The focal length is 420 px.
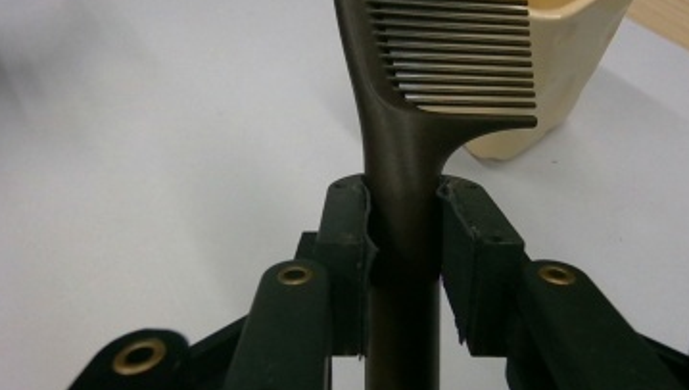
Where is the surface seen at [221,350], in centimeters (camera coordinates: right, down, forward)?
(-1.9, 2.5, 6.8)

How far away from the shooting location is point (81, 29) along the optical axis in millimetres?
360

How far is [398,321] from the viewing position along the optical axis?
9.3 cm

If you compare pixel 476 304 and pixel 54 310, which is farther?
pixel 54 310

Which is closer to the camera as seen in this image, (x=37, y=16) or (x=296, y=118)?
(x=296, y=118)

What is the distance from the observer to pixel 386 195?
0.314 feet

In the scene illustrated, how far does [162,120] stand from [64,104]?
0.080 meters

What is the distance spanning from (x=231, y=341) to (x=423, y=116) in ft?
0.202

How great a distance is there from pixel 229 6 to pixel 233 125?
13.7 centimetres

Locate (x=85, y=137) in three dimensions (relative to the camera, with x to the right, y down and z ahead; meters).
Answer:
(-0.179, -0.040, 0.297)

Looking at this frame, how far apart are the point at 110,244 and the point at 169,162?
0.203 ft

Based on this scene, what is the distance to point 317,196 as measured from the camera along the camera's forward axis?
0.836 ft

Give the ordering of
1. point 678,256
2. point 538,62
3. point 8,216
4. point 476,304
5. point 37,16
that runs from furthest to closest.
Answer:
point 37,16
point 8,216
point 678,256
point 538,62
point 476,304

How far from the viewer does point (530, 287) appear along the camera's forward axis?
2.56 inches

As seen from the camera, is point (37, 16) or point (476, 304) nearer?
point (476, 304)

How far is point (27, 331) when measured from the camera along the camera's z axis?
230 mm

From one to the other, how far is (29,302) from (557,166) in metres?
0.312

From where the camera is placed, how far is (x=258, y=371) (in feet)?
0.170

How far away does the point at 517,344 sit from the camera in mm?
70

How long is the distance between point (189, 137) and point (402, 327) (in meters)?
0.239

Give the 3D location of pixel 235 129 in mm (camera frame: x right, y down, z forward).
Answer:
(-74, -45, 288)

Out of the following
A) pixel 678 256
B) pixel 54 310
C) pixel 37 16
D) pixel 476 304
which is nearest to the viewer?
pixel 476 304

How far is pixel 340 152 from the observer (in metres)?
0.270
